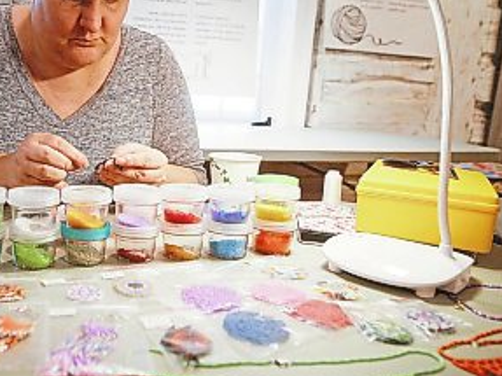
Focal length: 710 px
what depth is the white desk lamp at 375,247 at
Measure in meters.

Looks like 0.859 m.

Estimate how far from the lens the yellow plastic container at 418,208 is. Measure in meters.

Its depth is about 0.900 m.

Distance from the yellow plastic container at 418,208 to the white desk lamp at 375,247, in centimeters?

Estimated: 9.0 cm.

